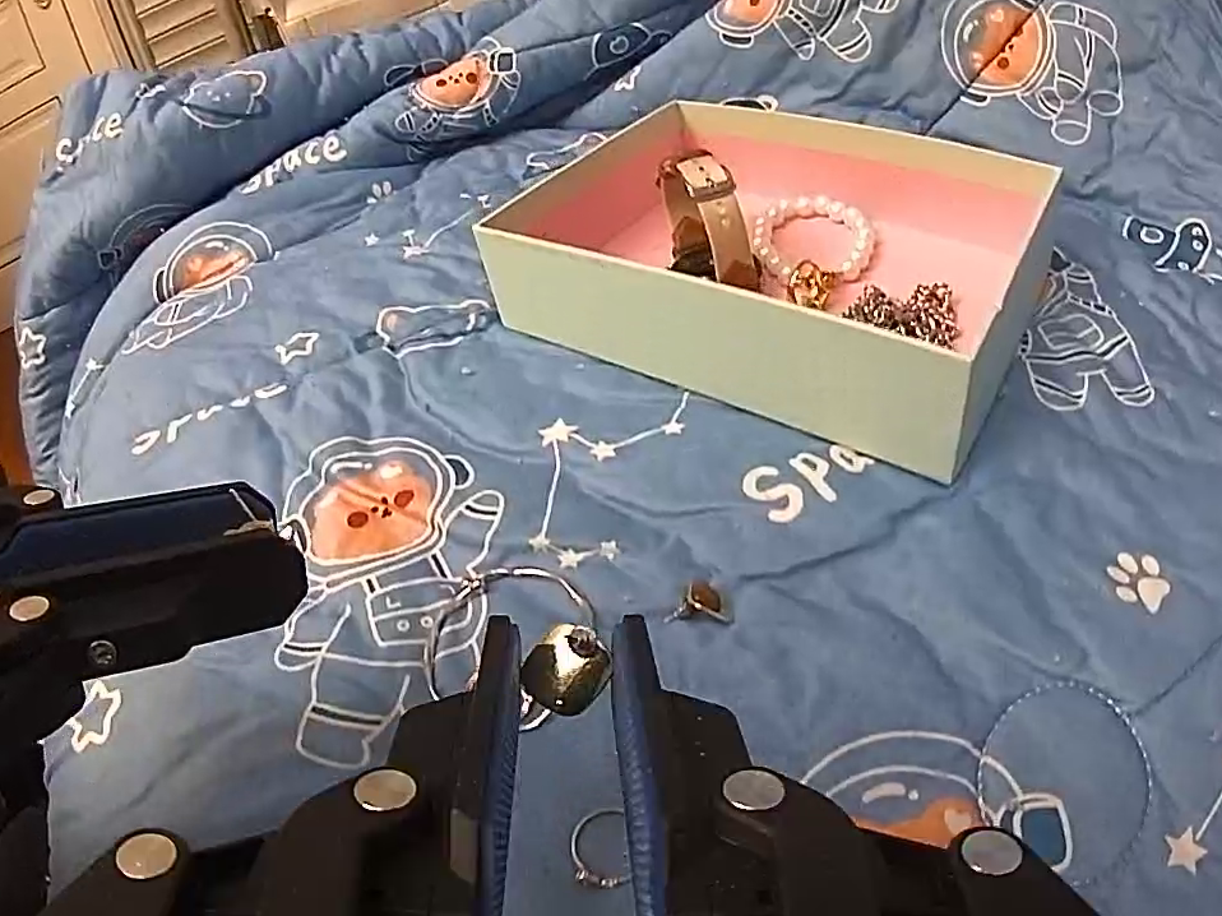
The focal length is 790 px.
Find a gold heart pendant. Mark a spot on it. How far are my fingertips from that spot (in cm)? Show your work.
Where the fingertips would meet: at (567, 652), depth ≈ 12.9 cm
Gold heart pendant: at (570, 669), depth ≈ 11.9 cm
Forward = object depth − fingertip depth = 11.9 − 12.9 = -1.0 cm
Right of the fingertips ≈ 0.0 cm
Down from the fingertips ≈ 0.0 cm
Straight-line distance = √(forward² + right² + down²) = √((-1.0)² + 0.0² + 0.0²) = 1.0 cm
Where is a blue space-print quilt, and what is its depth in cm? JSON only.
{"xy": [1202, 507], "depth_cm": 19.0}
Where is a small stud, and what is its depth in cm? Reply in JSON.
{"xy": [704, 602], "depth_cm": 21.0}
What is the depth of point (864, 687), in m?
0.185
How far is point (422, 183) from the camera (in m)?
0.459
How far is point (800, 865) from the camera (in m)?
0.068
